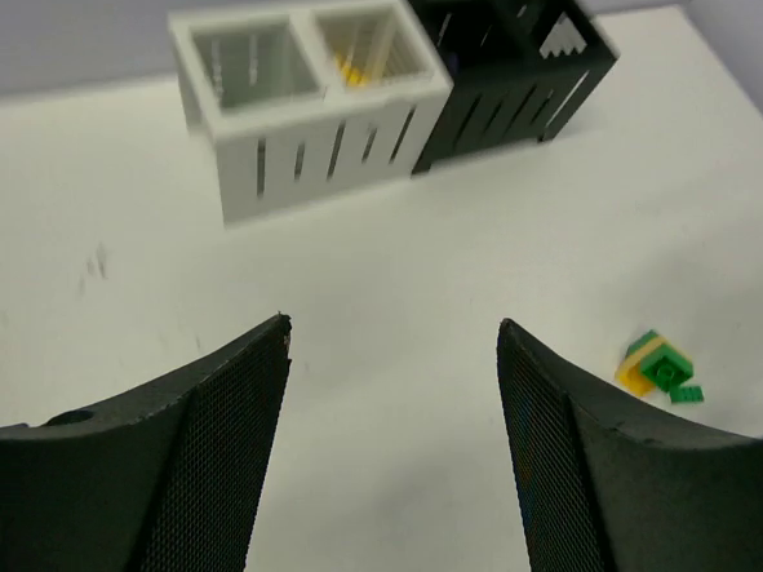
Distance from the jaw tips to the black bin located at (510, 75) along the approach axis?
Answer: approximately 31.5 centimetres
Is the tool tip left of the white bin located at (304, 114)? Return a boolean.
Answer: false
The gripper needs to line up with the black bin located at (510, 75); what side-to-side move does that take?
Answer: right: 8.6 centimetres
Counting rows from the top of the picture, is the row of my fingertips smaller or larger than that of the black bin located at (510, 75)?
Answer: larger
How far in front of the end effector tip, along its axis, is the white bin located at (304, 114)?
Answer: approximately 22.5 centimetres
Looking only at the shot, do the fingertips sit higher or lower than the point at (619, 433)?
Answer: higher
